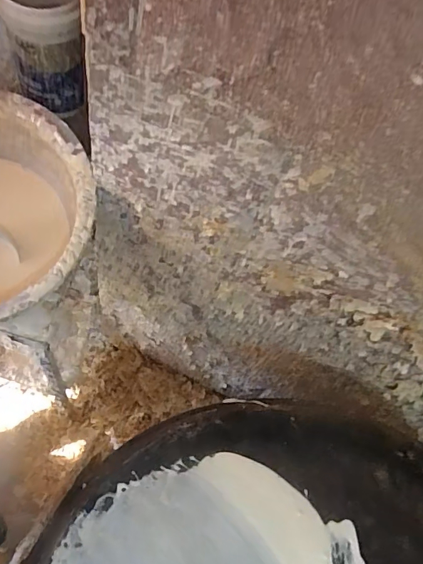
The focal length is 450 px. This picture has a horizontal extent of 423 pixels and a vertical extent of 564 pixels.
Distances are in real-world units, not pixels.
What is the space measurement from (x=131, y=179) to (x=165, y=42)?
203 mm

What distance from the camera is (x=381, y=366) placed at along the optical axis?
32.86 inches

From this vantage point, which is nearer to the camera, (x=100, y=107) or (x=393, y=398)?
(x=100, y=107)

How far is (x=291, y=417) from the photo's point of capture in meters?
0.560

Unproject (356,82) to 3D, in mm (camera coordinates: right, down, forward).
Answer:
(116, -156, 512)

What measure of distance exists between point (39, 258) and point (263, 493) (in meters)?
0.535

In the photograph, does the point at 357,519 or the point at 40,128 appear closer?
the point at 357,519

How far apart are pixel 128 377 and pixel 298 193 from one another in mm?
734

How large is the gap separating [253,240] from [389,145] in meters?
0.221

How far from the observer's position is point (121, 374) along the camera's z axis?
1.192 m

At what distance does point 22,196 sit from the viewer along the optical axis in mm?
836

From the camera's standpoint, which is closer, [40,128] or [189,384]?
[40,128]

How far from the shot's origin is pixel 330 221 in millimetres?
643

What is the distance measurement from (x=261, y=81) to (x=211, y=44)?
5.8 centimetres

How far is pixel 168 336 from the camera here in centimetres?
107.8

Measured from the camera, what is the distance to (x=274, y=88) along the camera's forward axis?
0.543 meters

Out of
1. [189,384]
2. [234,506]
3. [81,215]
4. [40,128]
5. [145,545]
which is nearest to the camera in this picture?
[145,545]

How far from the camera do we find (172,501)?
478 mm

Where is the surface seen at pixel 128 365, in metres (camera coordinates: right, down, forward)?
(-0.230, 0.238, 1.204)

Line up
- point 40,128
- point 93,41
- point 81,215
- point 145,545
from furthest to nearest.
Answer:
1. point 40,128
2. point 81,215
3. point 93,41
4. point 145,545

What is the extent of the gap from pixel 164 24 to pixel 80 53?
1.008 metres

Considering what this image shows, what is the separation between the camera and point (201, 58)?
0.544 meters

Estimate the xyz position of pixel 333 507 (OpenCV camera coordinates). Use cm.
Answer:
(14.4, 26.8, 51.3)
